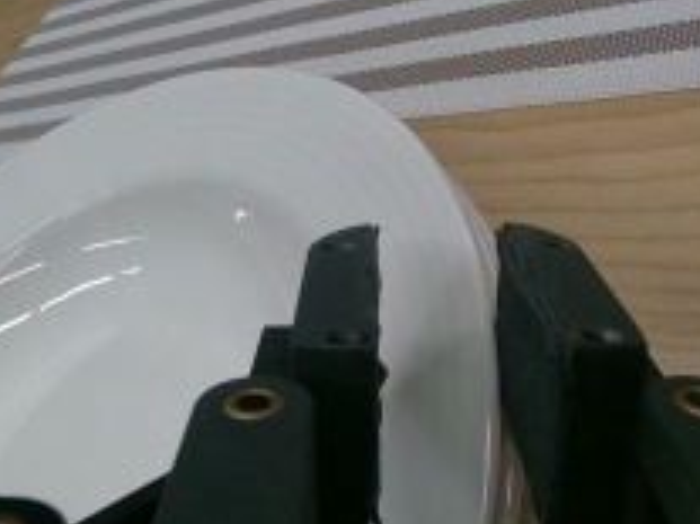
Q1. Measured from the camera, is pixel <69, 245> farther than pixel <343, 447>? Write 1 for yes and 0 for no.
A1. 1

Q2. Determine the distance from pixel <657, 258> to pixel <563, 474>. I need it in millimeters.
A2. 98

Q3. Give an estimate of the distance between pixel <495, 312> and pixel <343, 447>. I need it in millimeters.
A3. 30

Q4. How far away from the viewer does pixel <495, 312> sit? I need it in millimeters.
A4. 94

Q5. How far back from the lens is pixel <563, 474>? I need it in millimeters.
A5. 75

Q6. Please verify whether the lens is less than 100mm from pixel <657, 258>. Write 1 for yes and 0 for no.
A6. 0

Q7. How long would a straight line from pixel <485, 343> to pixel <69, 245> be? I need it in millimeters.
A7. 145

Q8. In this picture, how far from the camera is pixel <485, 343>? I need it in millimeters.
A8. 92

